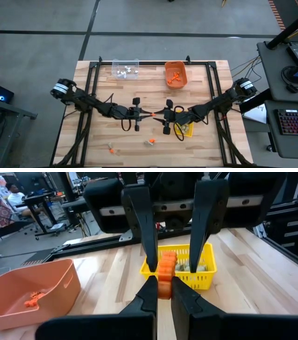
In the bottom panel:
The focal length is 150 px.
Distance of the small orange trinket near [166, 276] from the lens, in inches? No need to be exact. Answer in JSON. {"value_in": 4}
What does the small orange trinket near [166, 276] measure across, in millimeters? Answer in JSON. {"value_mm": 12}
